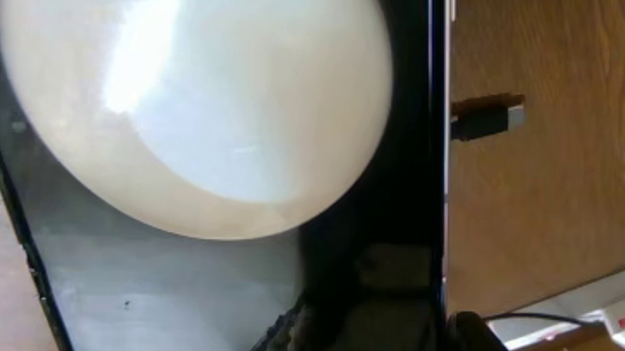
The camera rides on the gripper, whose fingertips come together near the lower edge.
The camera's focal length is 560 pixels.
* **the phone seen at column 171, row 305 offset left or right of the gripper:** 1.4 inches left
